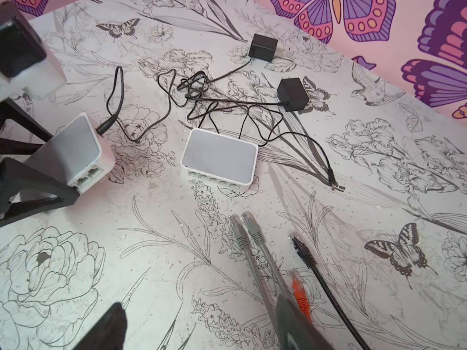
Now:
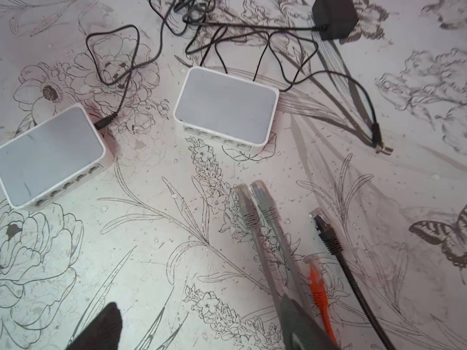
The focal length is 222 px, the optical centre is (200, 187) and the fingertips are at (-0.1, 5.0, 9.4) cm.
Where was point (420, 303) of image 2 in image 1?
[381, 305]
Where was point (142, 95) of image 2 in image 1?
[154, 148]
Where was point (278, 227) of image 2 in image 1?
[265, 248]
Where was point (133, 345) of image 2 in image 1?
out of view
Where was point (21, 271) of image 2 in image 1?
[48, 293]
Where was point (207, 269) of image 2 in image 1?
[210, 285]
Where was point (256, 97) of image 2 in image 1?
[241, 150]
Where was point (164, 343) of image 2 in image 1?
out of view
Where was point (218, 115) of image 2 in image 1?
[214, 162]
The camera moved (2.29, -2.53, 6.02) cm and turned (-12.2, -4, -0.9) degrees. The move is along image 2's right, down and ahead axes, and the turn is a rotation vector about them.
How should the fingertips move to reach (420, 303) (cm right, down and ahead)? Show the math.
Match in image 1: (381, 305)
Lens distortion: small
Without the rotation = (381, 305) rotated by (12.2, 4, 0.9) degrees = (389, 257)
Disparity in y = 257 - 303 = -46 px
Pixels from centre = 257 - 187 = 70 px
Depth = (focal length · move down - pixels from centre · move ahead) / disparity = (222 · (-2.53) - 70 · 6.02) / (-46) = (-561.66 - 421.4) / (-46) = -983.06 / (-46) = 21.4 cm
Right of the camera ≈ 21.3 cm
Down from the camera ≈ 10.4 cm
From the fingertips = (right, down, depth) - fingertips = (21.3, 10.4, 21.4) - (-0.1, 5.0, 9.4) = (21.4, 5.4, 12.0) cm
Would closing now pinch that exact spot? no
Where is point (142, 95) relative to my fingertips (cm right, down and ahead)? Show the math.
Match in image 1: (154, 148)
Lens distortion: small
Without the rotation = (154, 148) rotated by (12.2, 4, 0.9) degrees = (169, 97)
Disparity in x = 169 - 142 = 27 px
Pixels from centre = 169 - 200 = -31 px
Depth = (focal length · move right - pixels from centre · move ahead) / disparity = (222 · 2.29 - (-31) · 6.02) / 27 = (508.38 - (-186.62)) / 27 = 695 / 27 = 25.7 cm
Right of the camera ≈ -6.8 cm
Down from the camera ≈ -10.0 cm
From the fingertips = (right, down, depth) - fingertips = (-6.8, -10.0, 25.7) - (-0.1, 5.0, 9.4) = (-6.7, -15.0, 16.3) cm
Would closing now pinch that exact spot? no
